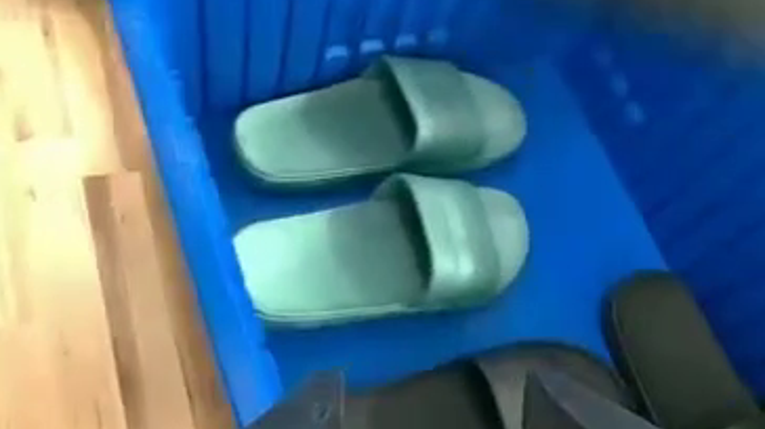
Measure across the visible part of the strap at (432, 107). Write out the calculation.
Real size: about 9.4 cm
Opposite edges: (406, 59), (460, 159)
Apparent size = sqrt((460 - 406)^2 + (159 - 59)^2) = 114 px
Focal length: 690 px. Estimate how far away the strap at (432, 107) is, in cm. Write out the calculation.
Distance from the camera = focal length * real size / apparent size = 690 * 9.4 / 114 = 56.9 cm
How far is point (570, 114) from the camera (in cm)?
65.9
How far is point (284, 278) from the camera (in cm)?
47.7
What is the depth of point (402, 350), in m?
0.528
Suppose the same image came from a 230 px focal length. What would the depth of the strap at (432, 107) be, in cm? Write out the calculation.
Distance from the camera = focal length * real size / apparent size = 230 * 9.4 / 114 = 19.0 cm
